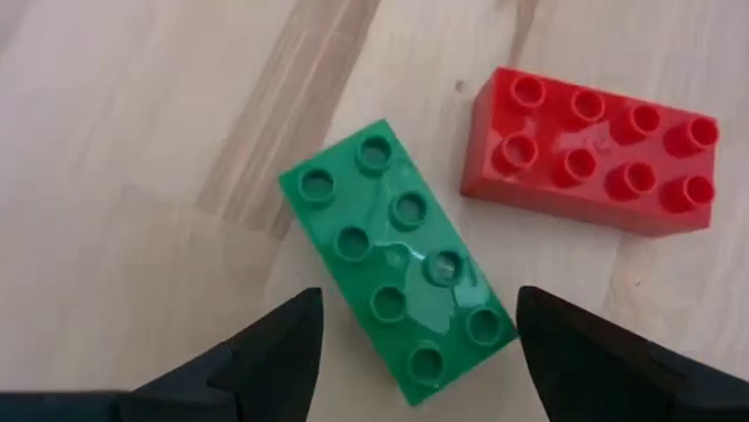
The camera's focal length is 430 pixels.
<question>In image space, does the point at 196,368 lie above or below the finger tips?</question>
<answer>In the shot, the point at 196,368 is below the finger tips.</answer>
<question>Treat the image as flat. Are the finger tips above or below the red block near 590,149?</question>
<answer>In the image, the finger tips are below the red block near 590,149.</answer>
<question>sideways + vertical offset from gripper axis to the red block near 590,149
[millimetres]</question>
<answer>To center the red block near 590,149 on the tool axis, the gripper moves 44 mm to the right and 36 mm up.</answer>
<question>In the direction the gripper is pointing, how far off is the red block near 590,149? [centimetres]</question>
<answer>Around 1.6 cm to go.</answer>
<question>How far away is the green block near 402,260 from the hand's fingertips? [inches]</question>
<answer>0.5 in in a straight line.</answer>
